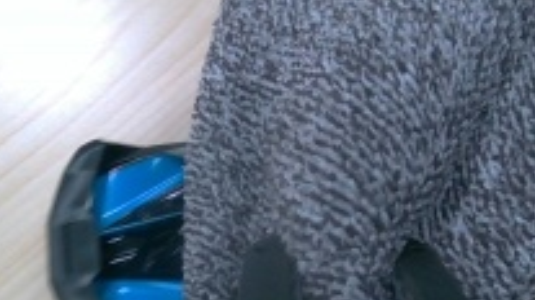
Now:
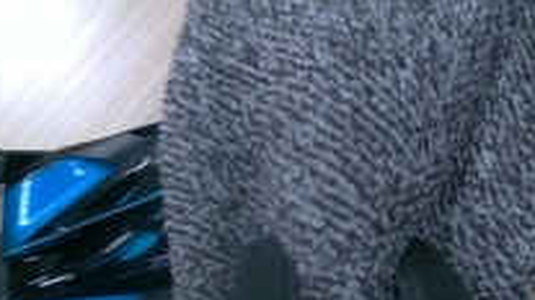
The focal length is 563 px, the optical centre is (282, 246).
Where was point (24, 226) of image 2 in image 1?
[114, 210]
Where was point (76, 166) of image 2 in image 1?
[165, 163]
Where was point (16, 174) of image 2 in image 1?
[111, 163]
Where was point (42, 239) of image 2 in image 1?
[131, 224]
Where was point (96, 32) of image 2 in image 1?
[175, 46]
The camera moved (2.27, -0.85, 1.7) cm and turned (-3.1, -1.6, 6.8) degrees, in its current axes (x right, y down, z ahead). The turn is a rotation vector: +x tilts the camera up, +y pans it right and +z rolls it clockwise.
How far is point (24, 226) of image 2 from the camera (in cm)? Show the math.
Same point in image 1: (114, 210)
Lens distortion: small
Without the rotation = (114, 210) rotated by (3.1, 1.6, -6.8) degrees = (125, 199)
Parallax in x = 125 − 24 = 101 px
Pixels from centre = 125 − 282 = -157 px
Depth = (focal length × move right − pixels from centre × move ahead) ÷ parallax = (563 × 2.27 − (-157) × 1.7) ÷ 101 = (1278.01 − (-266.9)) ÷ 101 = 1544.91 ÷ 101 = 15.3 cm
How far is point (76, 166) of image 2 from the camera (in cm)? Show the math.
Same point in image 1: (165, 163)
Lens distortion: small
Without the rotation = (165, 163) rotated by (3.1, 1.6, -6.8) degrees = (170, 146)
Parallax in x = 170 − 76 = 94 px
Pixels from centre = 170 − 282 = -112 px
Depth = (focal length × move right − pixels from centre × move ahead) ÷ parallax = (563 × 2.27 − (-112) × 1.7) ÷ 94 = (1278.01 − (-190.4)) ÷ 94 = 1468.41 ÷ 94 = 15.6 cm
